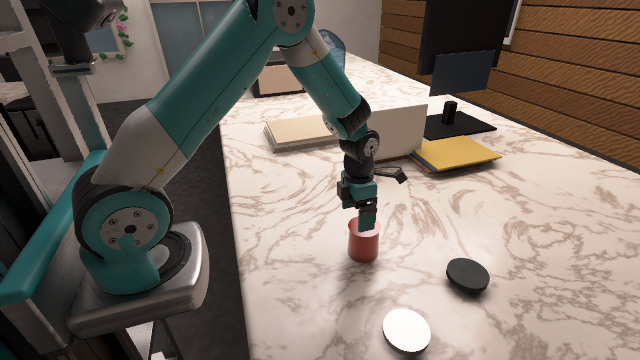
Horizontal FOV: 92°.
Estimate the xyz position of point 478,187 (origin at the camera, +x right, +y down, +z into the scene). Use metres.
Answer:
(0.535, 0.025, 1.053)

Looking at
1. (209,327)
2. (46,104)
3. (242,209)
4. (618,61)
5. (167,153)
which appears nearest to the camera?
(167,153)

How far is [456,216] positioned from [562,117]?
273.3 centimetres

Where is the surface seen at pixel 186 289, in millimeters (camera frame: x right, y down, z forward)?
(-188, 154, 440)

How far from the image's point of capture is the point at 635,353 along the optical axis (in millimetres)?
574

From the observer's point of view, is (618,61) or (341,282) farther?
(618,61)

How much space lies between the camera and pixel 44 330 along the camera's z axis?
0.377 meters

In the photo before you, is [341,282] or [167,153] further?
[341,282]

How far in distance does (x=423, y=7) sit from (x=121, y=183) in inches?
196.42

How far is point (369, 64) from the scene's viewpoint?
108.45 inches

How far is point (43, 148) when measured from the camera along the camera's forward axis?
355.6 cm

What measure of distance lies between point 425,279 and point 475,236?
0.228 meters

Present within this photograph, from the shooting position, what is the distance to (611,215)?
0.912m

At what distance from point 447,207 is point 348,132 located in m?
0.534

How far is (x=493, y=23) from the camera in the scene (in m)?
1.300

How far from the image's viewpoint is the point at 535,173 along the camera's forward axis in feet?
3.681

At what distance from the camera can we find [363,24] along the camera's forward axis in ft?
18.476

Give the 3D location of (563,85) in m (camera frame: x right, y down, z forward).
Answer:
(2.180, -0.846, 2.796)

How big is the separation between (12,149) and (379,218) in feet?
2.596

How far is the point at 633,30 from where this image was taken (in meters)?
2.266

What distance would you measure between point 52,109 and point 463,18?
1.368m

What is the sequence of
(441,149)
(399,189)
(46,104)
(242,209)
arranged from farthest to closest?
(441,149)
(399,189)
(242,209)
(46,104)
